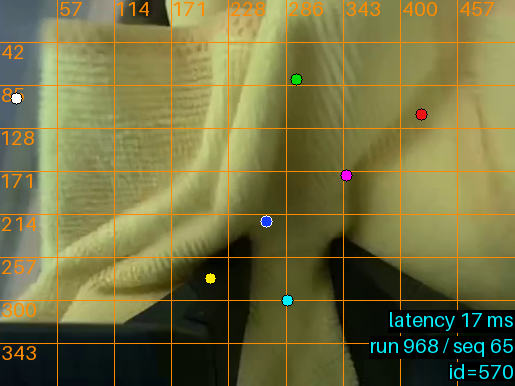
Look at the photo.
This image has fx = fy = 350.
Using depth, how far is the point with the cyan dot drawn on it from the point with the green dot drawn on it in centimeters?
Roughly 6.0cm in a straight line.

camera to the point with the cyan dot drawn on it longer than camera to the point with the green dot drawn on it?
yes

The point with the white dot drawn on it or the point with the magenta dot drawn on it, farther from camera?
Looks like the point with the white dot drawn on it.

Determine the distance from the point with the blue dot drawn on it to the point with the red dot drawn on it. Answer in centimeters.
Approximately 5.0cm.

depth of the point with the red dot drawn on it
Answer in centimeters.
Its depth is about 9.2cm.

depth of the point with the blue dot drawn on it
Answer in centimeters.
I'd estimate 9.0cm.

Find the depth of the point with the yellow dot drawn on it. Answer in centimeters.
7.6cm.

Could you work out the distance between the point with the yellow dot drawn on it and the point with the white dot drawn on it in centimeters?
Somewhere around 16.9cm.

